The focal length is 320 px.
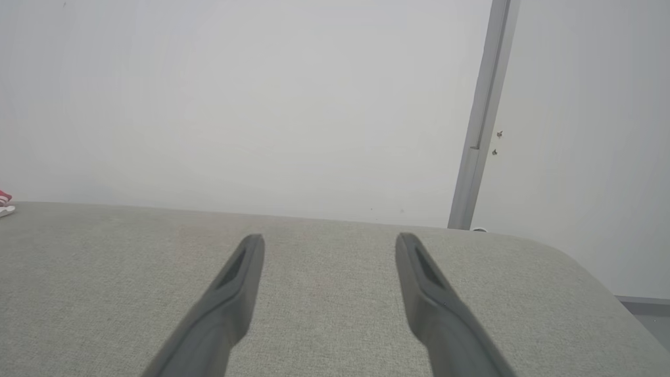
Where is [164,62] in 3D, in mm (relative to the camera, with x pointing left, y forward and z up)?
(328, 606, 241)

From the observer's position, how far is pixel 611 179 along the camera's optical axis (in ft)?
2.35

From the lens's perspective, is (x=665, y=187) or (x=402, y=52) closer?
(x=402, y=52)

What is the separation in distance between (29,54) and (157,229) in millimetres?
501

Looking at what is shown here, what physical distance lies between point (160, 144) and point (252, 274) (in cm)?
67.9

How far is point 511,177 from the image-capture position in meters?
0.73

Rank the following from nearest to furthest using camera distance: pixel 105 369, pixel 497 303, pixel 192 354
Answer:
pixel 192 354, pixel 105 369, pixel 497 303

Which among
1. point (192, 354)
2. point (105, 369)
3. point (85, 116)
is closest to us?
point (192, 354)

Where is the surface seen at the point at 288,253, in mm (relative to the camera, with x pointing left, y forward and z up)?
(60, 422, -85)

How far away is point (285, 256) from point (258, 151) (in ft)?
1.04

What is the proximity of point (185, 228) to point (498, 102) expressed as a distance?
0.62 m

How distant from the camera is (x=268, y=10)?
570mm

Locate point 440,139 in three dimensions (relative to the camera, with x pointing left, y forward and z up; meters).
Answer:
(-0.207, 0.652, 0.096)

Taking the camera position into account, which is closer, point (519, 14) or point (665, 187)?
point (519, 14)

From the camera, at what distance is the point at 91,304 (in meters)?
0.32

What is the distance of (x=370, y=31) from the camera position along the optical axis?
0.58 meters

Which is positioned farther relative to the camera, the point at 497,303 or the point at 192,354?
the point at 497,303

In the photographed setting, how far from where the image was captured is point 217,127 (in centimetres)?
65.3

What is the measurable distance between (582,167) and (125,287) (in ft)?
2.81

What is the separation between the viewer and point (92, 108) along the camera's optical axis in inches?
25.30

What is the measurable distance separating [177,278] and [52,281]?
14.1 cm

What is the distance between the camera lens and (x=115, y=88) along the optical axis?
626 millimetres

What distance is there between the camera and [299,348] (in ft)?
0.93
